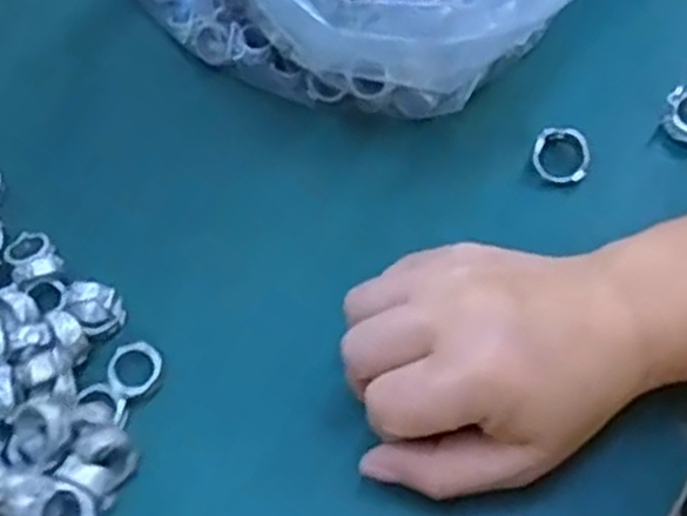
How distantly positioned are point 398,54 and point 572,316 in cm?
13.7

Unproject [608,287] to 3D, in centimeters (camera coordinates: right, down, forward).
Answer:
(9.6, 1.0, 32.5)

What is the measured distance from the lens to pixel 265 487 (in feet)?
1.108

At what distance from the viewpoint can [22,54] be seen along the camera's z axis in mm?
432

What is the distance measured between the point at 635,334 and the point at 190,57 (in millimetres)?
254

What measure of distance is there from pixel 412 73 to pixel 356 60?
25mm

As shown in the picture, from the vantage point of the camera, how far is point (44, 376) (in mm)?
334

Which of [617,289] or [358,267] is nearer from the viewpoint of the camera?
[617,289]

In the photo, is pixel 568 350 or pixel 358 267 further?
pixel 358 267

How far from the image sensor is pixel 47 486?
0.313 meters

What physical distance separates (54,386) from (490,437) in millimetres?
165

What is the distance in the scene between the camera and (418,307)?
31.5cm

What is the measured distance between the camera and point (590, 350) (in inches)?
12.23

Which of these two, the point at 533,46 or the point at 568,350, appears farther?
the point at 533,46

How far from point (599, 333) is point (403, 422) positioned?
7.5cm

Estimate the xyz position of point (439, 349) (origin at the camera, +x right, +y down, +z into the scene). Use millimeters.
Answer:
(32, 31, 301)

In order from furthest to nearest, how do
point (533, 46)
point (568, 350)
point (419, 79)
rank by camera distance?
point (533, 46) → point (419, 79) → point (568, 350)

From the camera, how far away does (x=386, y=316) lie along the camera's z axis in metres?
0.321

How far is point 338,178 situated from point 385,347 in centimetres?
12.3

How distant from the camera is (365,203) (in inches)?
16.23

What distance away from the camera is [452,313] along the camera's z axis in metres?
0.303

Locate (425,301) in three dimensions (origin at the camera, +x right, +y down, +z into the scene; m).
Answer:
(0.029, 0.015, 0.315)

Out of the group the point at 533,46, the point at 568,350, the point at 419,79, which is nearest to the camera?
the point at 568,350
